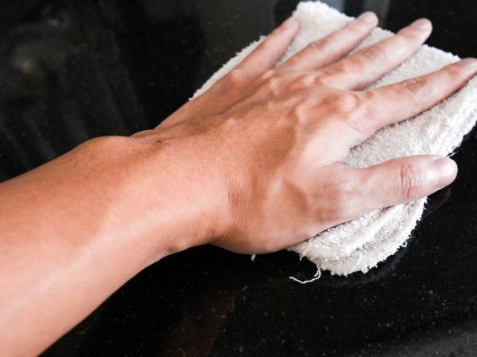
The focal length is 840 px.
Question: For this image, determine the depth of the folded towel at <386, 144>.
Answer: 46.9 centimetres

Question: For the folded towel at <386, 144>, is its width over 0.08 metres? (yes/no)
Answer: Yes

